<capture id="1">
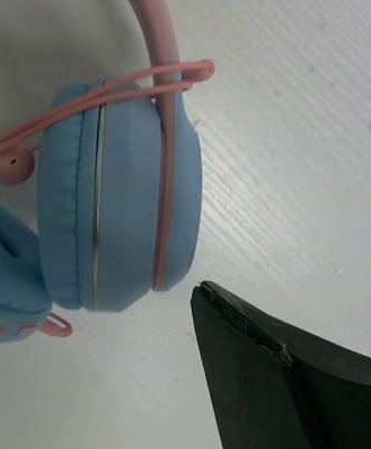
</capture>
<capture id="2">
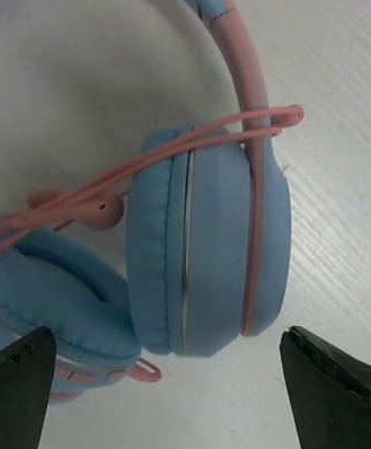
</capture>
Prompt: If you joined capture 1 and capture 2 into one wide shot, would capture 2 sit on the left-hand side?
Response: yes

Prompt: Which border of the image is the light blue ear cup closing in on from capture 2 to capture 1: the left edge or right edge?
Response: left edge

